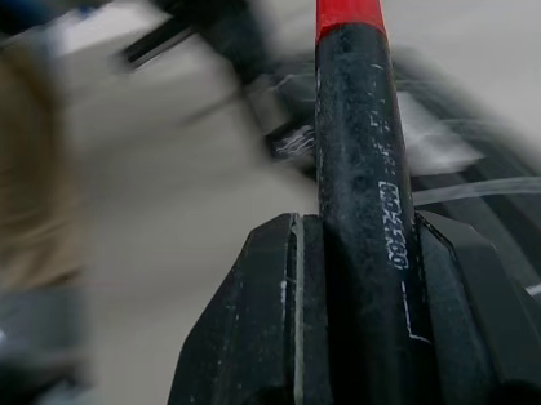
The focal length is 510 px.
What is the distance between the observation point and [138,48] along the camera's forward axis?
280mm

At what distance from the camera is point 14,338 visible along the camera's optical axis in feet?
1.284

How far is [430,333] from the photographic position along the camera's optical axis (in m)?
0.069

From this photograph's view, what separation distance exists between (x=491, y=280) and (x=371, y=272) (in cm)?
1.7

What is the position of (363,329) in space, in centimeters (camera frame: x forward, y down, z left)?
(7.1, 1.8, -1.3)

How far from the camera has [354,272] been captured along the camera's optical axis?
0.076 metres

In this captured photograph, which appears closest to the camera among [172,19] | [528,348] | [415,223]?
[528,348]

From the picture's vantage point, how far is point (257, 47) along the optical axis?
25.1 cm

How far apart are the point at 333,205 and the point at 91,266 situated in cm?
23.7

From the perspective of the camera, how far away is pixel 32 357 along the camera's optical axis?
39.2 cm

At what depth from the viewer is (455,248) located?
0.071 m

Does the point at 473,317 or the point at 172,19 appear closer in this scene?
the point at 473,317

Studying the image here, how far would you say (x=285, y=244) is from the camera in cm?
7.6

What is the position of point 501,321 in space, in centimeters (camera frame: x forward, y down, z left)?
(5.9, 1.4, -2.7)

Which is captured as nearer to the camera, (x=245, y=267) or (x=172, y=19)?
(x=245, y=267)

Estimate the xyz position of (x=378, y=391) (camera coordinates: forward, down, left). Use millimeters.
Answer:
(66, 25, -14)

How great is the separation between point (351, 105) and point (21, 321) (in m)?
0.381

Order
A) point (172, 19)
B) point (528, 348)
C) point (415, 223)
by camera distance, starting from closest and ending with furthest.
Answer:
point (528, 348)
point (415, 223)
point (172, 19)

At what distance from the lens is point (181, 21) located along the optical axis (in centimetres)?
27.8

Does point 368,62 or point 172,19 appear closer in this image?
point 368,62

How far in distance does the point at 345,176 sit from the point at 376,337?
0.099 ft

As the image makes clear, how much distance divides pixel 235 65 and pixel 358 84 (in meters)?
0.159

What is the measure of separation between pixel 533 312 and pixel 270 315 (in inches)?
1.28
